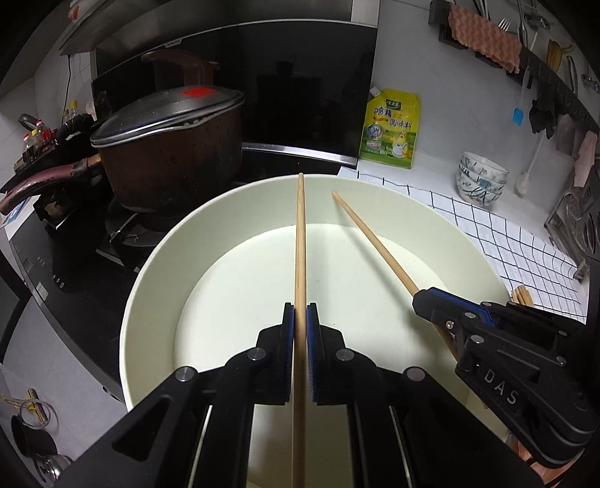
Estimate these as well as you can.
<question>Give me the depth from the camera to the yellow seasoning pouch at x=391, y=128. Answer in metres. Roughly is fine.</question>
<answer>That's 0.42 m.</answer>
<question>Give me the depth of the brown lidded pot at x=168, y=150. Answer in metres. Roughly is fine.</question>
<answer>That's 0.16 m.</answer>
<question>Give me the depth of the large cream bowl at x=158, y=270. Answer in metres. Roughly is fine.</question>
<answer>That's 0.14 m.</answer>
